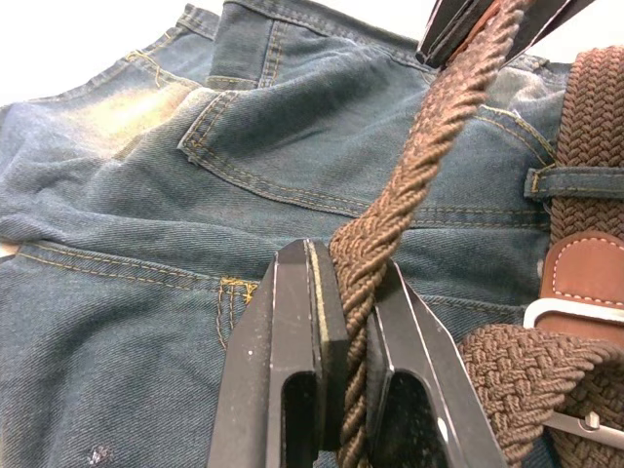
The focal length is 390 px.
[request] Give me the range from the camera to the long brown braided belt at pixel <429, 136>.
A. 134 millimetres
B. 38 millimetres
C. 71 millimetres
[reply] C
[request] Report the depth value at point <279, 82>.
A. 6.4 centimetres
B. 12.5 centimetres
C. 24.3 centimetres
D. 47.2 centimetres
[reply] C
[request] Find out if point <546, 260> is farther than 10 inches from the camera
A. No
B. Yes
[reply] A
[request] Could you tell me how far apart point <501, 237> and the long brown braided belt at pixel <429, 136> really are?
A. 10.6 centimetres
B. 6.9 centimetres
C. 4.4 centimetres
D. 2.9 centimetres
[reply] A
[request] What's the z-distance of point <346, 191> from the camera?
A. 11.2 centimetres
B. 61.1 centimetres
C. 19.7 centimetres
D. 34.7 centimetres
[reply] C
